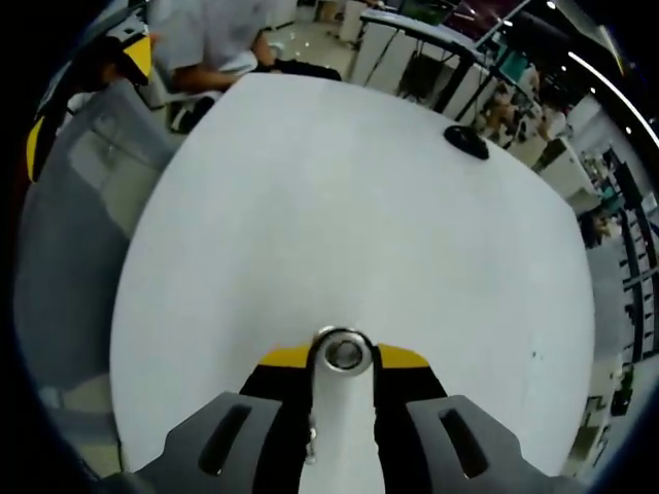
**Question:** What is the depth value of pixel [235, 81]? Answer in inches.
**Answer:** Around 18.2 in.

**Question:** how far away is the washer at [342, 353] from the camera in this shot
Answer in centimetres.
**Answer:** Estimated at 12.8 cm.

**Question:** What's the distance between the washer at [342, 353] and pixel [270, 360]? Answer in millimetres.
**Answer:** Close to 57 mm.

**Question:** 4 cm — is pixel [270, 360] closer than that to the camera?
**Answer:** No.

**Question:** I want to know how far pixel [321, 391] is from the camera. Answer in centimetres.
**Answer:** Roughly 16.5 cm from the viewpoint.

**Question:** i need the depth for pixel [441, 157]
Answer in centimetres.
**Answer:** Approximately 30.6 cm.

